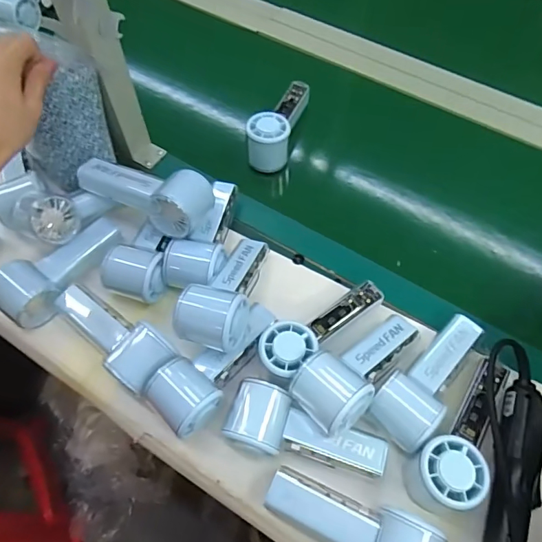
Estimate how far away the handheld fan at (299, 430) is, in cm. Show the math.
Edges: (232, 404), (385, 466)
Real size ≈ 16.0 cm
Size in pixels = sqrt((385 - 232)^2 + (466 - 404)^2) = 165 px
Focal length ≈ 450 px
Distance = focal length * real size / size in pixels = 450 * 16.0 / 165 = 43.6 cm
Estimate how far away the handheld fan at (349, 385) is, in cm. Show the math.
Edges: (308, 414), (404, 319)
Real size ≈ 13.4 cm
Size in pixels = sqrt((404 - 308)^2 + (414 - 319)^2) = 135 px
Distance = focal length * real size / size in pixels = 450 * 13.4 / 135 = 44.7 cm
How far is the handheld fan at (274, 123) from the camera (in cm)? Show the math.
Edges: (292, 81), (260, 172)
Real size ≈ 13.6 cm
Size in pixels = sqrt((292 - 260)^2 + (172 - 81)^2) = 96 px
Distance = focal length * real size / size in pixels = 450 * 13.6 / 96 = 63.8 cm
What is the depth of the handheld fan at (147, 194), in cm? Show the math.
Edges: (89, 159), (201, 223)
Real size ≈ 15.0 cm
Size in pixels = sqrt((201 - 89)^2 + (223 - 159)^2) = 129 px
Distance = focal length * real size / size in pixels = 450 * 15.0 / 129 = 52.3 cm
